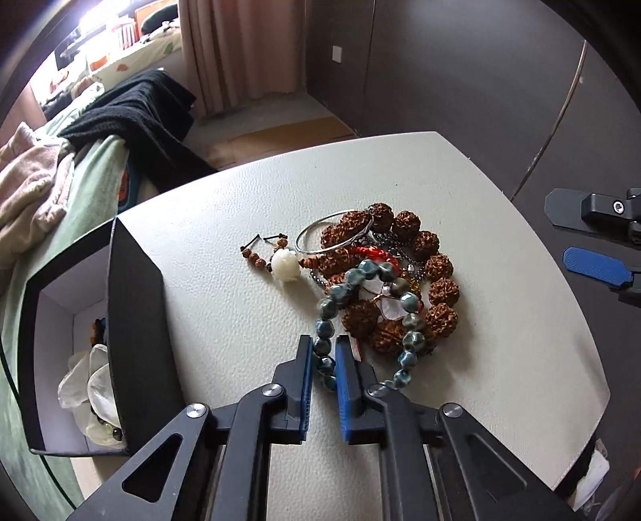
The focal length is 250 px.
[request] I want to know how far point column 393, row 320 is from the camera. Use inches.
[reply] 4.8in
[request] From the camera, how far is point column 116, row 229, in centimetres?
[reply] 9.2cm
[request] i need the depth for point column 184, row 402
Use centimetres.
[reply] 10.8cm
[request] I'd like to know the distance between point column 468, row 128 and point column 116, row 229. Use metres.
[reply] 0.725m
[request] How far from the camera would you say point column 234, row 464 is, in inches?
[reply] 1.7in
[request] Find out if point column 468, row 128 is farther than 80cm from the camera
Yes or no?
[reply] no
